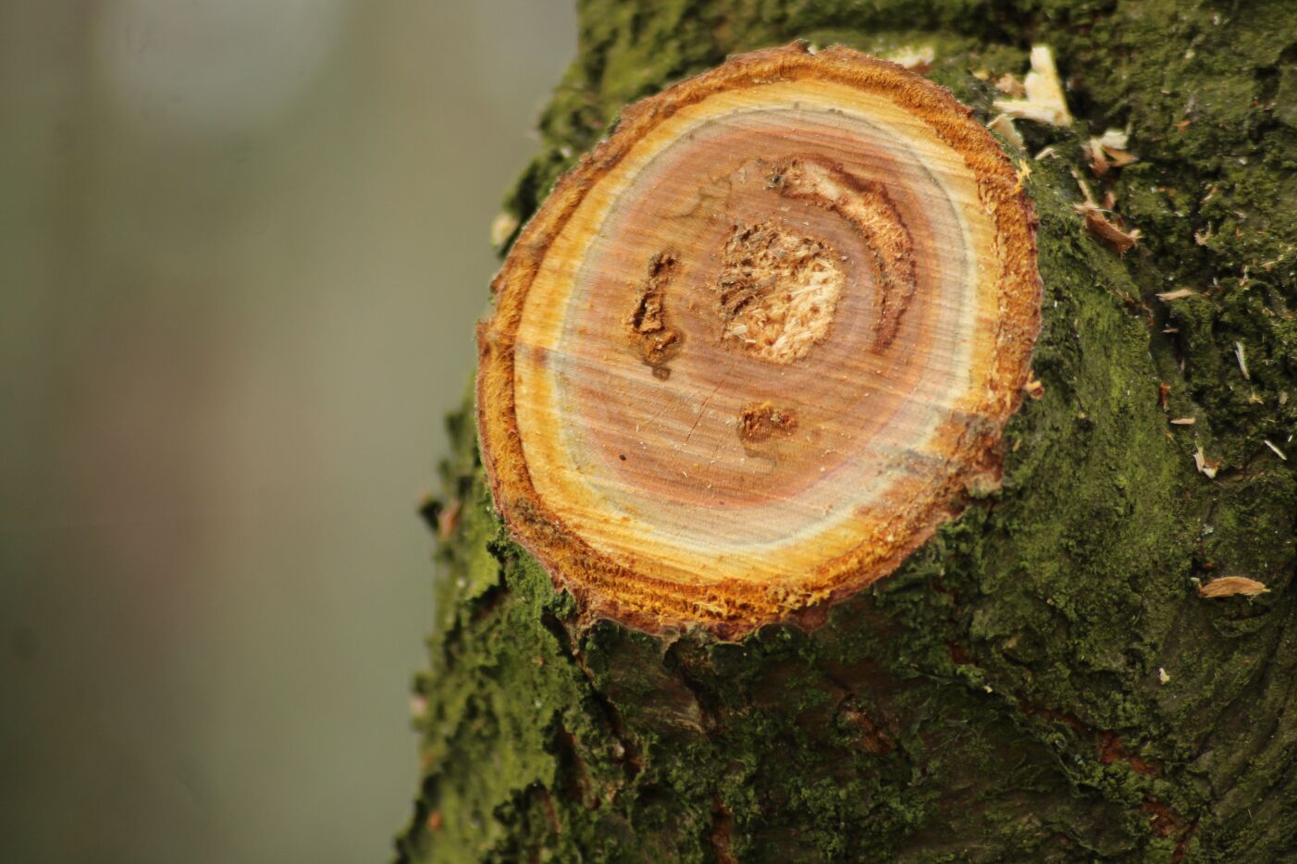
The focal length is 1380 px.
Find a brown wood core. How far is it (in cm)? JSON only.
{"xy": [759, 343], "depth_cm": 21.1}
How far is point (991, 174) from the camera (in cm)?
21.0
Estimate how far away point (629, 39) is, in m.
0.296
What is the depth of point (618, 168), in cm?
22.6
